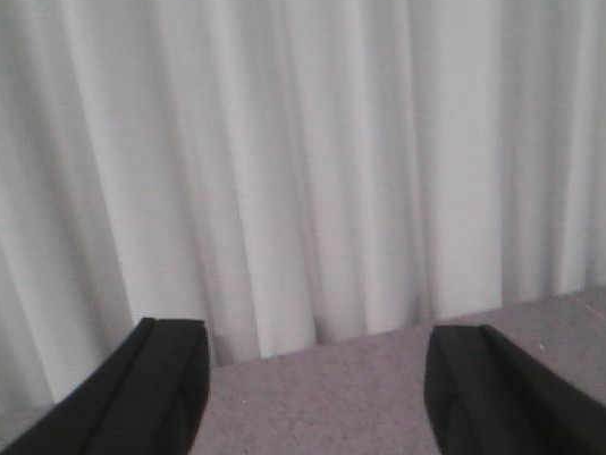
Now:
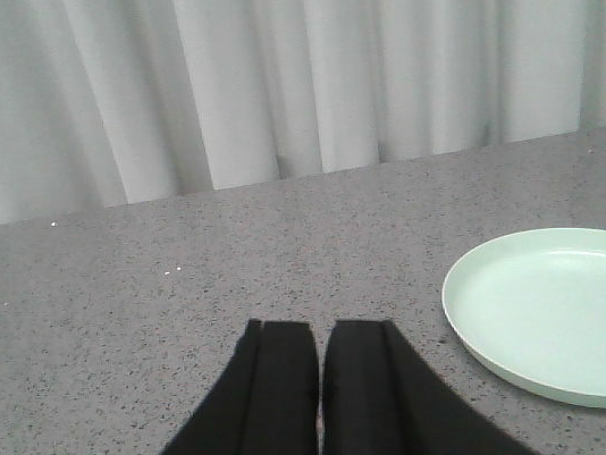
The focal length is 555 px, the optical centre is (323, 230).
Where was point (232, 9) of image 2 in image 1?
[166, 214]
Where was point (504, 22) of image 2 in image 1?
[426, 211]
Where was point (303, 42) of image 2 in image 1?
[237, 237]
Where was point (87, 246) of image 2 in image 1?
out of view
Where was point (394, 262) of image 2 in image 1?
out of view
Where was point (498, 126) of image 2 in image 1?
[428, 299]
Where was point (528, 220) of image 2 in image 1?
hidden
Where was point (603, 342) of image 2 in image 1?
out of view
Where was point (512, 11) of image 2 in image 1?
[433, 203]
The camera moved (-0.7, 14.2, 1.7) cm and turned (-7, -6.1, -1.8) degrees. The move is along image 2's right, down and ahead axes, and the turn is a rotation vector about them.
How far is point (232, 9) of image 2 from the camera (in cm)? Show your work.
In image 1: (166, 214)
Lens distortion: small
Without the rotation = (166, 214) rotated by (7, 6.1, 1.8) degrees = (228, 143)
Disparity in y = 143 − 9 = 134 px
Pixels from centre = 143 − 230 = -87 px
Depth = (focal length × move down − pixels from centre × move ahead) ÷ disparity = (555 × 14.2 − (-87) × 1.7) ÷ 134 = (7881 − (-147.9)) ÷ 134 = 8028.9 ÷ 134 = 59.9 cm
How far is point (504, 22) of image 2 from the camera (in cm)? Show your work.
In image 1: (426, 211)
Lens distortion: small
Without the rotation = (426, 211) rotated by (7, 6.1, 1.8) degrees = (492, 145)
Disparity in y = 145 − 22 = 123 px
Pixels from centre = 145 − 230 = -85 px
Depth = (focal length × move down − pixels from centre × move ahead) ÷ disparity = (555 × 14.2 − (-85) × 1.7) ÷ 123 = (7881 − (-144.5)) ÷ 123 = 8025.5 ÷ 123 = 65.2 cm
